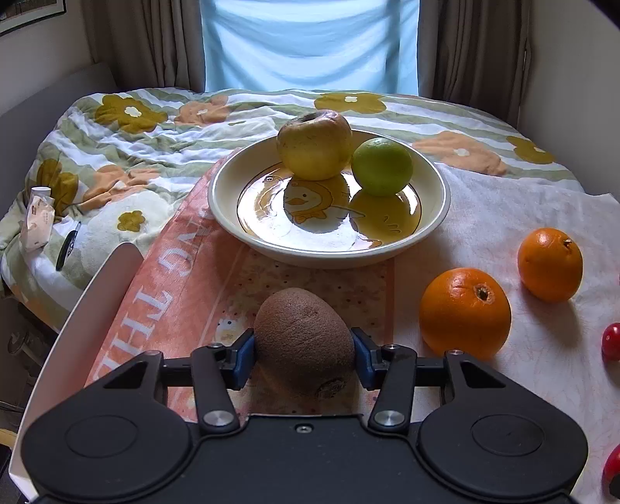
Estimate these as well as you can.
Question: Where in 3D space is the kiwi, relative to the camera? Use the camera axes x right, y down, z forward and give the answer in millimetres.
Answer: 0, 33, 122

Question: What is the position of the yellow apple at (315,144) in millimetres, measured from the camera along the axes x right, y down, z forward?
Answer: 10, -105, 227

